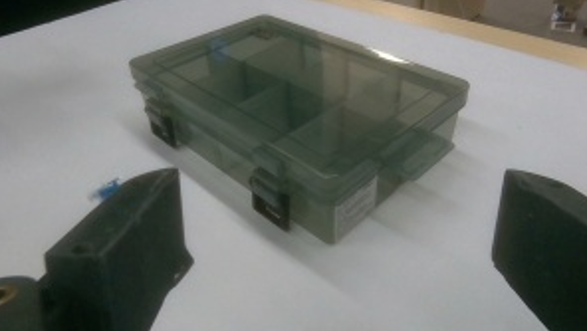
### From point (560, 0), how far is point (116, 205) in cm? Return JSON.
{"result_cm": 272.4}

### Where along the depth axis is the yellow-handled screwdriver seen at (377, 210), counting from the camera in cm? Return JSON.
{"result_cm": null}

### Find the box. Give the pixel, then the depth in cm. Return JSON.
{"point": [296, 110], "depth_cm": 29.4}

### How far does the camera sit from point (92, 137) in cm? Return JSON.
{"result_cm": 34.6}

